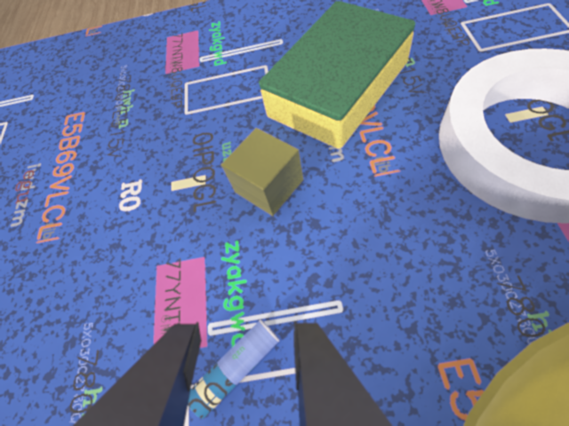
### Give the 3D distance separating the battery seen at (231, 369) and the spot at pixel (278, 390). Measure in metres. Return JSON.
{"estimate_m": 0.026}

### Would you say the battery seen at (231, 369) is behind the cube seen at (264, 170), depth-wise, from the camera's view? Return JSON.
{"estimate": false}

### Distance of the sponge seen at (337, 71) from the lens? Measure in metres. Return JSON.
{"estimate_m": 0.216}

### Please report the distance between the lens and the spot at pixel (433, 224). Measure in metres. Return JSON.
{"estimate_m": 0.194}

